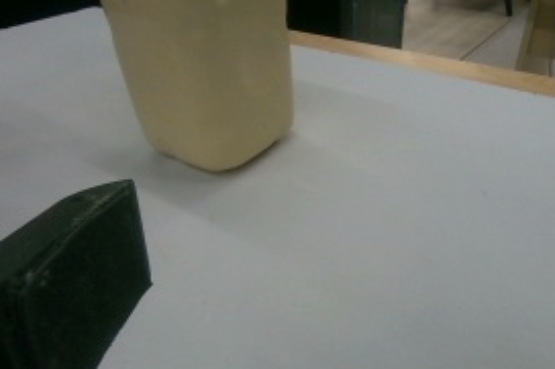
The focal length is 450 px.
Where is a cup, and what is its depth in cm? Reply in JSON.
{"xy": [194, 13], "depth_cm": 21.6}
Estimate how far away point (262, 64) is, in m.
0.26
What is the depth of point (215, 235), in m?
0.24
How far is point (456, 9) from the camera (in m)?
3.19
